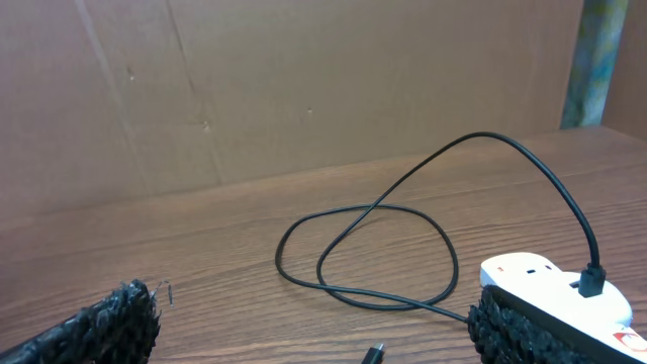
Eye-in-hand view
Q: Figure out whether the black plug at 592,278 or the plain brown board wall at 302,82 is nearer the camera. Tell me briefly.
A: The black plug sits closer.
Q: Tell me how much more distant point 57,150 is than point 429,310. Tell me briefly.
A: I'd say 304 mm.
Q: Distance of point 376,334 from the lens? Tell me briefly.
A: Roughly 286 mm from the viewpoint.
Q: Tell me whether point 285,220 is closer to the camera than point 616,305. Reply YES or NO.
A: NO
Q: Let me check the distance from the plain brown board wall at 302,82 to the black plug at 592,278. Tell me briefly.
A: 494 mm
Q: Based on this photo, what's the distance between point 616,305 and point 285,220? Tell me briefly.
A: Roughly 378 mm in a straight line.
